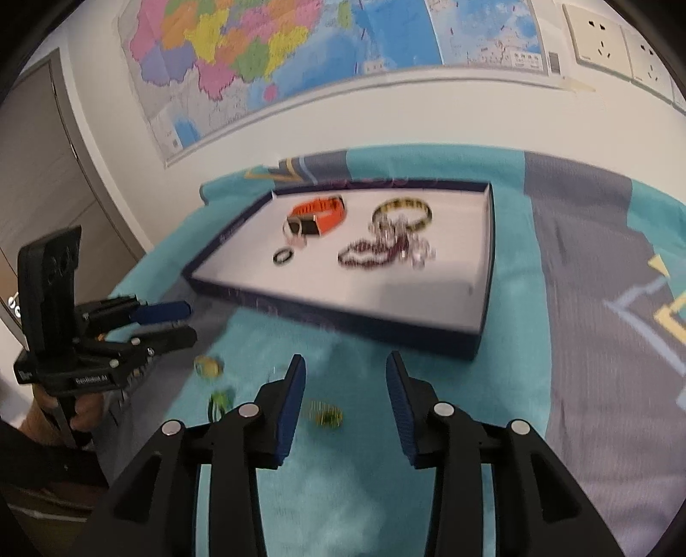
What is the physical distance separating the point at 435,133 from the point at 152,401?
1.464 feet

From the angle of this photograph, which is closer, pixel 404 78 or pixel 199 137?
pixel 404 78

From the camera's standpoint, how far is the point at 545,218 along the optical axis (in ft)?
0.645

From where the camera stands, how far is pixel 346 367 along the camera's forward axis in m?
0.162

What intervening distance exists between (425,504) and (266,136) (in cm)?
53.7

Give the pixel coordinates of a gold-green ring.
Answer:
(328,416)

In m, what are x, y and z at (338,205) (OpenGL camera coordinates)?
(-0.006, 0.100, -0.277)

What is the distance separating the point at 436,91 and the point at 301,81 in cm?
20.3

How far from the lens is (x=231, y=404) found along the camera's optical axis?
6.43 inches

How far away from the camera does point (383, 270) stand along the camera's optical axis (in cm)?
21.4

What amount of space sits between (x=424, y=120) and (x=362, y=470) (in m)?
0.377

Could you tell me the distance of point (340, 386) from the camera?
0.154 metres

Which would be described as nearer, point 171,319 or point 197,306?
point 171,319

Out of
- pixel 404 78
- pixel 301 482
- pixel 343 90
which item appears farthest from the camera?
pixel 343 90

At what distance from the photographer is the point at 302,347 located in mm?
183

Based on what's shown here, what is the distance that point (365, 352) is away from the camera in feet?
0.544

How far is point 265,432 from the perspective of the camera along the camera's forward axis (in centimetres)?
7.0

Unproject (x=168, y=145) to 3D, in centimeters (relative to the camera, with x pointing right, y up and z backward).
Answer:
(-49.7, 42.6, -52.9)
